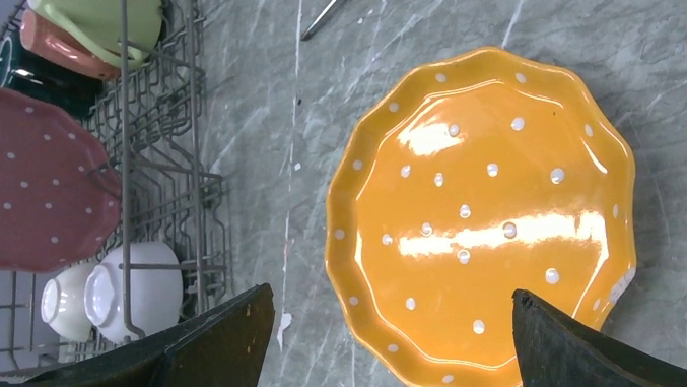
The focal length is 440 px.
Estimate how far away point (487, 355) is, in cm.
24.9
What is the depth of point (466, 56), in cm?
24.8
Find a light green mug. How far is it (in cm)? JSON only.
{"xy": [101, 30], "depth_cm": 45.5}
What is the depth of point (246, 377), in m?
0.12
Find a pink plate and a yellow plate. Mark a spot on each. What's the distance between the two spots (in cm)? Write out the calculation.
Pink plate: pixel (45, 195), depth ≈ 48.1 cm
Yellow plate: pixel (480, 193), depth ≈ 25.6 cm
Gap in the image plane ≈ 44.3 cm
Depth gap = 48.1 - 25.6 = 22.5 cm
Straight-line distance = √(gap in the image plane² + depth gap²) = √(44.3² + 22.5²) = 49.7 cm
